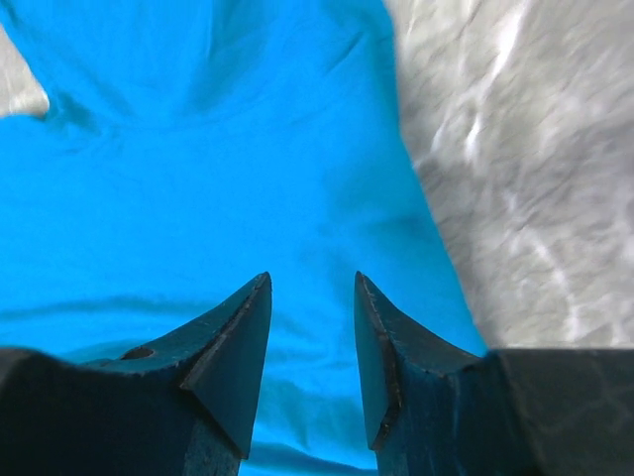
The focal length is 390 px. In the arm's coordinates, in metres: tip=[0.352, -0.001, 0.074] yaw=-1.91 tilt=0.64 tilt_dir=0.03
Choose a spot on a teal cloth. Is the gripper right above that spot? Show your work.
Teal cloth: pixel (216, 146)
Spot straight below the gripper: (347, 237)
Error right in the picture: about -0.072 m
Error up in the picture: about 0.048 m
Picture right, in the arm's axes = (cos(yaw), sin(yaw)) = (cos(-1.91), sin(-1.91)) = (-0.333, -0.943)
Picture up, in the arm's axes = (-sin(yaw), cos(yaw)) = (0.943, -0.333)
Move = error right * picture right + error up * picture up = -0.072 * (-0.333, -0.943) + 0.048 * (0.943, -0.333) = (0.069, 0.052) m
Target = tip + move = (0.352, -0.001) + (0.069, 0.052) = (0.421, 0.051) m
Length of the move = sqrt(0.069^2 + 0.052^2) = 0.086 m
Lined up (within 0.02 m)? 0.086 >= 0.02, so no
